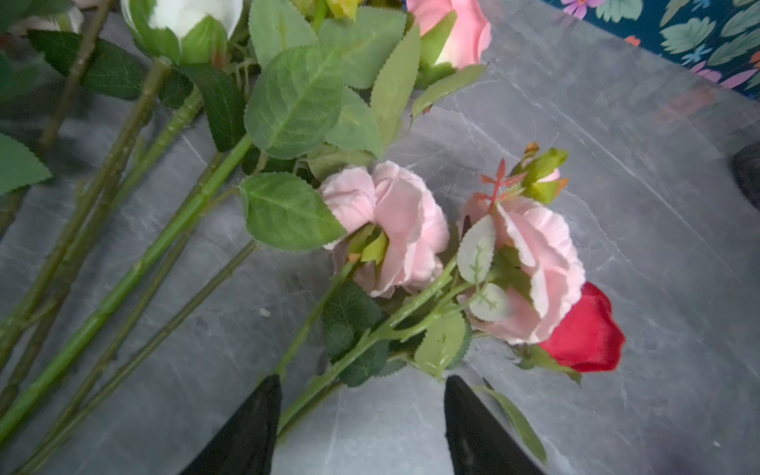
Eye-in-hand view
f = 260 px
**Question:** I need to point straight at the pink blooms at (395, 230). How much left/right, how much up/down? Tell me briefly.
**Answer:** I'd say 0.6 inches right and 1.3 inches up.

**Question:** Would a move to the left bring the gripper in line with the red rose at (584, 328)? (yes/no)
**Answer:** no

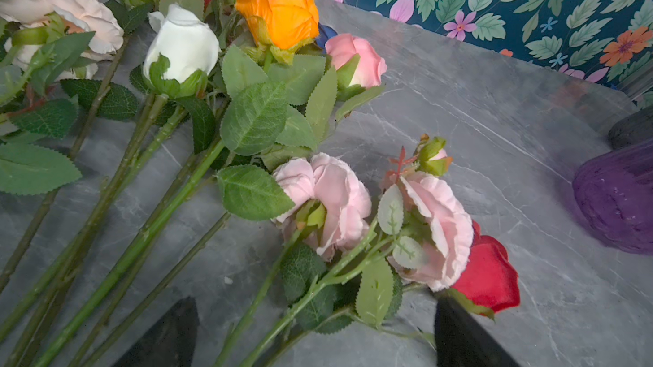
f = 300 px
**Question:** Would a move to the left bring the gripper in line with the red rose at (488, 276)? (yes/no)
**Answer:** no

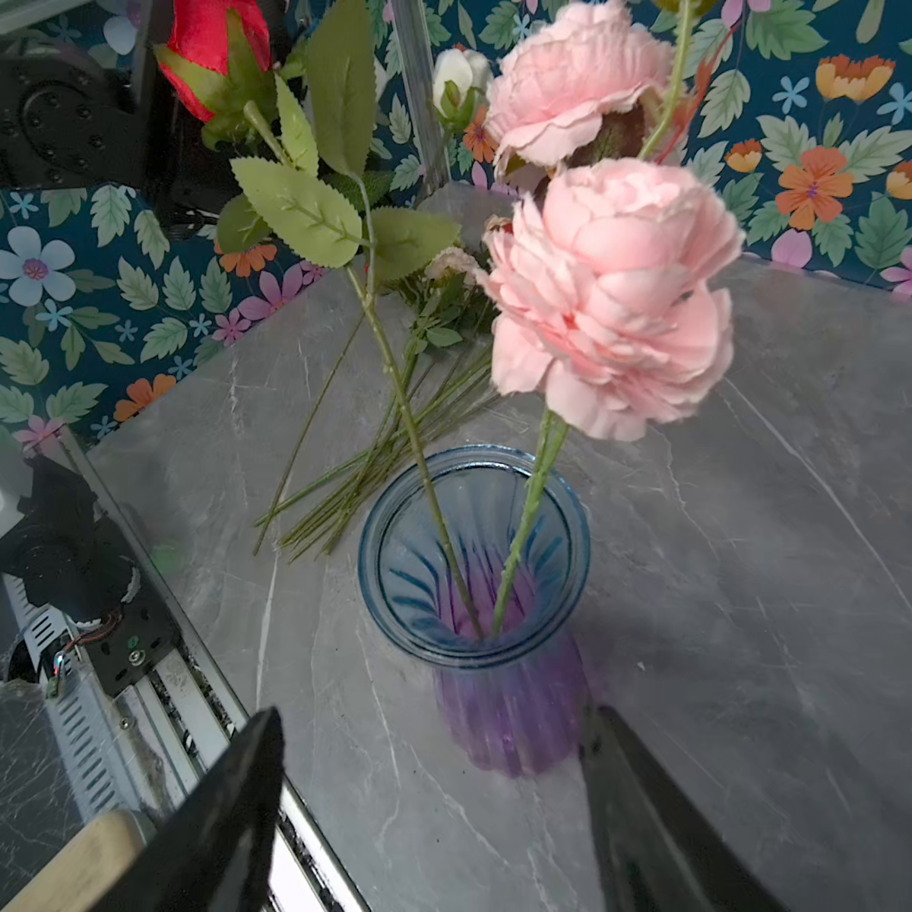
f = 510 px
**Question:** Would a move to the left bring the gripper in line with the pink peony stem at (614, 302)? (yes/no)
**Answer:** no

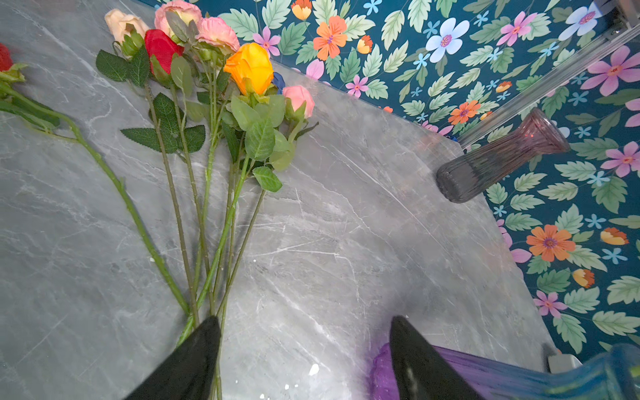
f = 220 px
**Question:** Would a move to the left bring the gripper in line with the orange rose at (249, 67)? (yes/no)
**Answer:** yes

